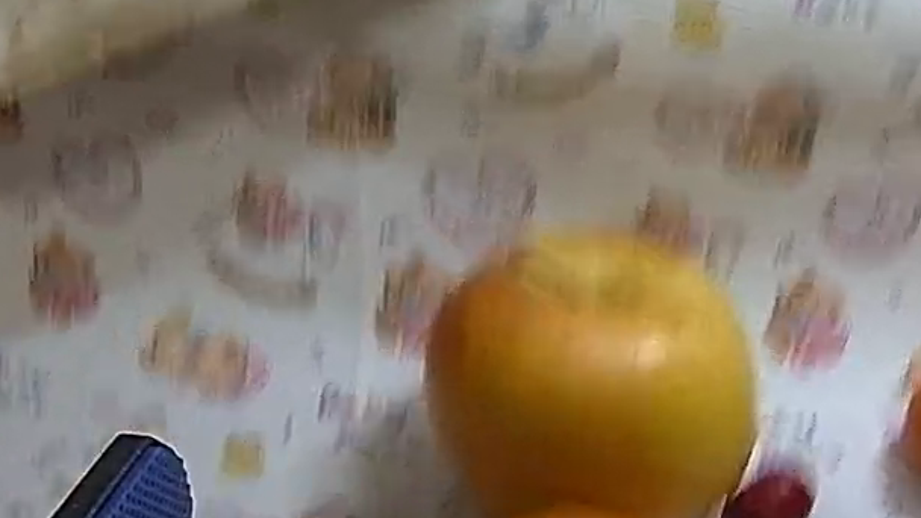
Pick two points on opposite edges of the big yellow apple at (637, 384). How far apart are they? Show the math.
True size ~ 8.4 cm
Opposite edges: (427, 361), (754, 398)
Apparent size = sqrt((754 - 427)**2 + (398 - 361)**2) = 329 px
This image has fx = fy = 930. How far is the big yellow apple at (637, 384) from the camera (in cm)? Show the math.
Depth = focal length * true size / apparent size = 930 * 8.4 / 329 = 23.7 cm
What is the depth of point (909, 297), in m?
0.318
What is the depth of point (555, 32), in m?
0.272
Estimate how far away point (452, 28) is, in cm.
27.1
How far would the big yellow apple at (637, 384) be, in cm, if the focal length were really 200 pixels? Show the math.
Depth = focal length * true size / apparent size = 200 * 8.4 / 329 = 5.1 cm
